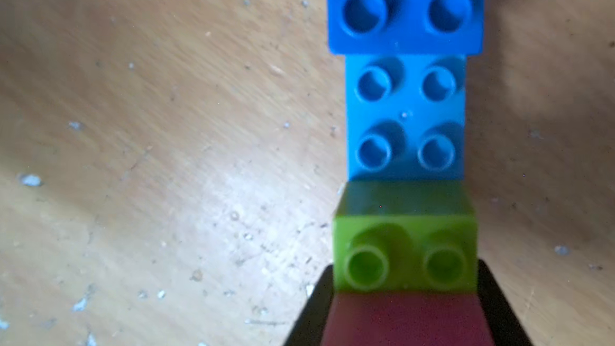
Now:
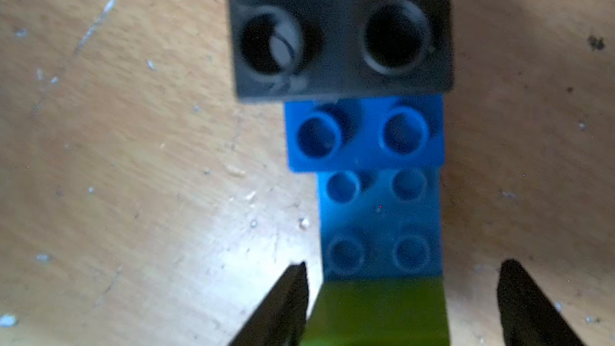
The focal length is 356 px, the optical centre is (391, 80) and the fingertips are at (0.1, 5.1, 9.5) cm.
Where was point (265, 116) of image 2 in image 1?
[313, 21]
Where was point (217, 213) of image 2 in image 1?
[253, 109]
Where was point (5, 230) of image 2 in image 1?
[41, 93]
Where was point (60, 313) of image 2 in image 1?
[84, 181]
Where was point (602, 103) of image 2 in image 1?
out of view
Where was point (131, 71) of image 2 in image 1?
out of view
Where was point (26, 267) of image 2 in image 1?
[58, 132]
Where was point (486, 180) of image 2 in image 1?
[517, 119]
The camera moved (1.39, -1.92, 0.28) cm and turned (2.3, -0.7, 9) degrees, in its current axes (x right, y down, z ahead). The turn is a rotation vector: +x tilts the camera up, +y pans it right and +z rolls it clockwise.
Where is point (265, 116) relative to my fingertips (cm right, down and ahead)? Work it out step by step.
Match in image 1: (313, 21)
Lens distortion: small, but non-square pixels can throw off triangulation
Depth ≈ 11.1 cm
Right of the camera = (x − centre x) × depth ÷ focal length = (265 − 391) × 11.1 ÷ 356 = -3.9 cm
Down from the camera = (y − centre y) × depth ÷ focal length = (116 − 80) × 11.1 ÷ 356 = 1.1 cm
Offset = (right, down, depth) − fingertips = (-3.9, 1.1, 11.1) − (0.1, 5.1, 9.5) = (-4.0, -4.0, 1.6) cm
If I closed now, would that point be between the fingertips? no
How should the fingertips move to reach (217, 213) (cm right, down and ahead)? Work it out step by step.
Match in image 1: (253, 109)
Lens distortion: small, but non-square pixels can throw off triangulation
Depth ≈ 11.4 cm
Right of the camera ≈ -5.6 cm
Down from the camera ≈ 4.0 cm
Offset = (right, down, depth) − fingertips = (-5.6, 4.0, 11.4) − (0.1, 5.1, 9.5) = (-5.7, -1.1, 1.9) cm
If I closed now, would that point be between the fingertips? no
